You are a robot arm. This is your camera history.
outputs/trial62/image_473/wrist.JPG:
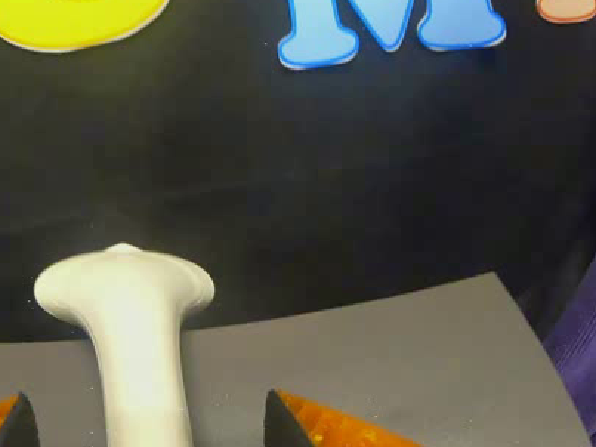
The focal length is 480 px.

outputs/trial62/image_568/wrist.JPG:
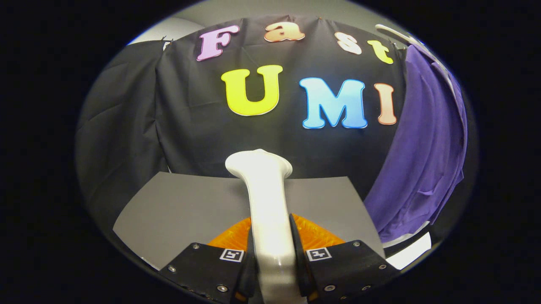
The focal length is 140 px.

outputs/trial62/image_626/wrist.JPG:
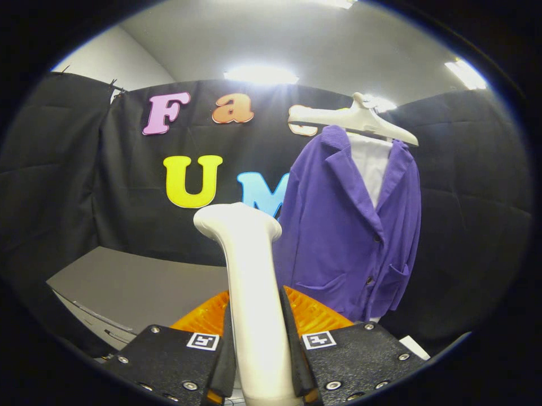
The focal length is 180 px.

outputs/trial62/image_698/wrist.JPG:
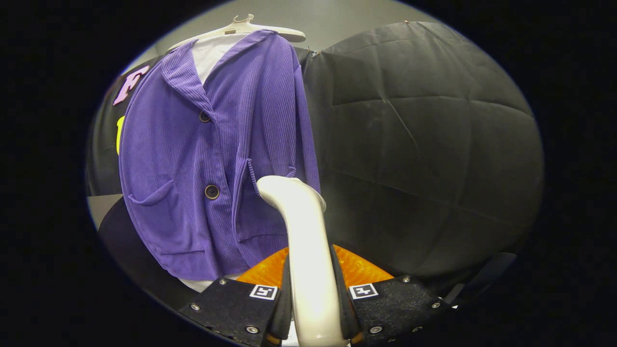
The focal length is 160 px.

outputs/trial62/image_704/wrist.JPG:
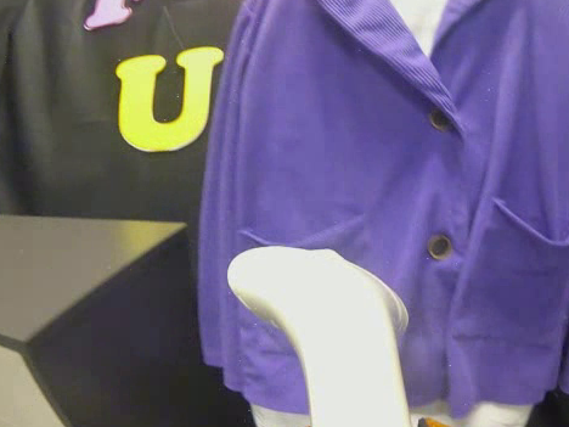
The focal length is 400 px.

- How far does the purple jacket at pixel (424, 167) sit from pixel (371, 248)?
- Taking depth into account, pixel (371, 248) and the purple jacket at pixel (424, 167) are 9.4 centimeters apart.
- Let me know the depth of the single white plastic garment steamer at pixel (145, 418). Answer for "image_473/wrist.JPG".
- As far as I can tell, the single white plastic garment steamer at pixel (145, 418) is 18.8 centimeters from the camera.
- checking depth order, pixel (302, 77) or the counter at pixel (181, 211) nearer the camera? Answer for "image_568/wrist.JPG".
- In the comparison between pixel (302, 77) and the counter at pixel (181, 211), the closer to the camera is the counter at pixel (181, 211).
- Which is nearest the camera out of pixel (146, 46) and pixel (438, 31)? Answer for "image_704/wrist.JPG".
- Checking pixel (146, 46) against pixel (438, 31), the one with less depth is pixel (438, 31).
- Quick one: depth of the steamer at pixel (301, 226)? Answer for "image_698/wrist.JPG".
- Looking through the camera, the steamer at pixel (301, 226) is about 12.5 centimeters away.
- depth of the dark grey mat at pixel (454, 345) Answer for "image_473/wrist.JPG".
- The dark grey mat at pixel (454, 345) sits 25.5 centimeters from the camera.
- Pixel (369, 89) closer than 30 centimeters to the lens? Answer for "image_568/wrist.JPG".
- Nope
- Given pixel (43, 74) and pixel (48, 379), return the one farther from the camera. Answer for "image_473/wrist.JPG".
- As for pixel (43, 74) and pixel (48, 379), the farther away is pixel (43, 74).
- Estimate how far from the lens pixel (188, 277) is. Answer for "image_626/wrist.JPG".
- The depth of pixel (188, 277) is 36.9 centimeters.
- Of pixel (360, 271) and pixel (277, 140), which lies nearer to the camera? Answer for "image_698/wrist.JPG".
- Out of pixel (360, 271) and pixel (277, 140), closest to the camera is pixel (360, 271).
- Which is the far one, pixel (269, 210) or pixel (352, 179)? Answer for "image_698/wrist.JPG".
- When pixel (269, 210) and pixel (352, 179) are compared by camera distance, the farther is pixel (352, 179).
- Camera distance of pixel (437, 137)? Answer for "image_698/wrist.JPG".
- The depth at pixel (437, 137) is 33.6 centimeters.
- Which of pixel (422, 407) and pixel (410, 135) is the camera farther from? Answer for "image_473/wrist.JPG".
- In terms of distance to the camera, between pixel (422, 407) and pixel (410, 135) the larger belongs to pixel (410, 135).
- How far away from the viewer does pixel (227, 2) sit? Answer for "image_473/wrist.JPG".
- From where the picture was taken, pixel (227, 2) is about 56.5 centimeters away.
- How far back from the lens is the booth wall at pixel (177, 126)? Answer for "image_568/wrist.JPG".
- The booth wall at pixel (177, 126) appears at a camera distance of 61.7 centimeters.
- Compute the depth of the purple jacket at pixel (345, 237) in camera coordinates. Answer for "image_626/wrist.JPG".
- The distance from the camera to the purple jacket at pixel (345, 237) comes out to 36.3 centimeters.
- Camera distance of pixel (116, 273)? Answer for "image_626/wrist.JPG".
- From where the picture was taken, pixel (116, 273) is about 30.3 centimeters away.
